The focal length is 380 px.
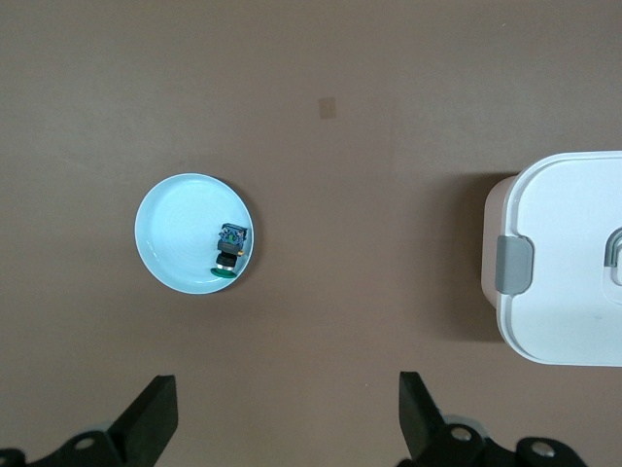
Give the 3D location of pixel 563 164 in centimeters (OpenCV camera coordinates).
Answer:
(25.7, -7.5, 38.6)

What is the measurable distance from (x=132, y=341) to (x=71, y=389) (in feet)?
0.493

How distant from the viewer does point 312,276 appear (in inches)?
23.04

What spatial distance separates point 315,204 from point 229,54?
25.1 cm

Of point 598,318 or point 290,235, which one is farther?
point 290,235

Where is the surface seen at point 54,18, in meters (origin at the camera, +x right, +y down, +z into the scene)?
(-0.386, -0.326, 0.557)

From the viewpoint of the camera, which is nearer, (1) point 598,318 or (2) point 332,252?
(1) point 598,318

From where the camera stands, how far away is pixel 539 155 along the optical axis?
533 mm

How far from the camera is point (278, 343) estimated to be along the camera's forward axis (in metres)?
0.606

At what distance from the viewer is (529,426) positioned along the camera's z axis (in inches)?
23.43

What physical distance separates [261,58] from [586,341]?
54.6 cm

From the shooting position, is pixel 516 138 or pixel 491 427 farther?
pixel 491 427

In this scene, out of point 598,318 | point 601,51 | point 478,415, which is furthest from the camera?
point 478,415

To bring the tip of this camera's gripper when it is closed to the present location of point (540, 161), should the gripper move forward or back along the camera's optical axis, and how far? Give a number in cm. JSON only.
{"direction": "forward", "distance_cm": 22.7}

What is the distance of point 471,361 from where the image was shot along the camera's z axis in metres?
0.586

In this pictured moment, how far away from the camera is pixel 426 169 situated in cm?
54.8

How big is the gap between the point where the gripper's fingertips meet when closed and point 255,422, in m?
0.536

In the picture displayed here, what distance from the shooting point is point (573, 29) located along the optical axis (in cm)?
50.6

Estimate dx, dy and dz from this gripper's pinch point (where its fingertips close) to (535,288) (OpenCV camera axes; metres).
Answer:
(0.251, -0.007, 0.243)

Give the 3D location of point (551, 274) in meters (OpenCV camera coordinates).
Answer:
(0.257, 0.040, 0.404)

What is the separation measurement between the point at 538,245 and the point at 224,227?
0.410m

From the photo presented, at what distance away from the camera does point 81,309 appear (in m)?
0.625

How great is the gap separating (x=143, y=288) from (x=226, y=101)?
0.325 meters

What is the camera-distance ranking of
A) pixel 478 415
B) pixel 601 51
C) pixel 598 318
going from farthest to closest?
pixel 478 415
pixel 601 51
pixel 598 318

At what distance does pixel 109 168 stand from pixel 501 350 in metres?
0.672

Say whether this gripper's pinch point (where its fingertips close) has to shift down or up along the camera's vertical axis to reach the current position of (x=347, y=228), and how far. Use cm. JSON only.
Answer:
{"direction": "up", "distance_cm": 7.7}

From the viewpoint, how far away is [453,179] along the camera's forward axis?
1.795ft
